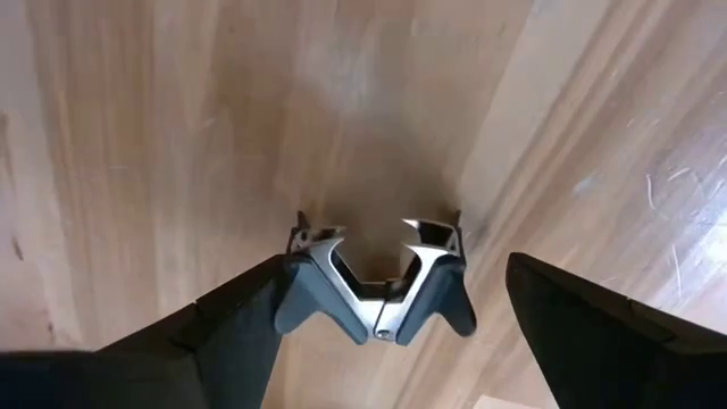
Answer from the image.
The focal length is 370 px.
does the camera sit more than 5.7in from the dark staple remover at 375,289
No
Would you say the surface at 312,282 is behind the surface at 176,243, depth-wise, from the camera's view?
No
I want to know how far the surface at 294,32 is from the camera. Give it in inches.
3.7in
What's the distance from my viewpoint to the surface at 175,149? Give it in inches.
4.4in
